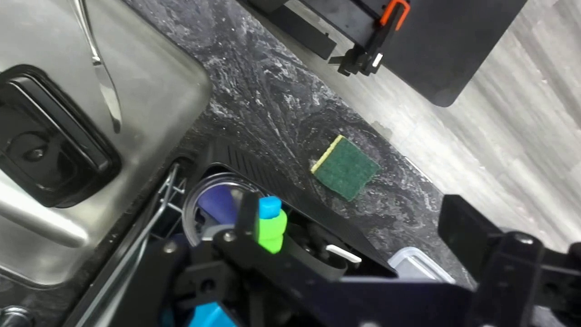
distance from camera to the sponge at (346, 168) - 49.0 cm
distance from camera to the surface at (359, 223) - 53.9 cm
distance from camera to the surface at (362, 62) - 48.4 cm
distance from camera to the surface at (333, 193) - 51.1 cm
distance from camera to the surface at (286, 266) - 9.2 cm
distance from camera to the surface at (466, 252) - 13.8 cm
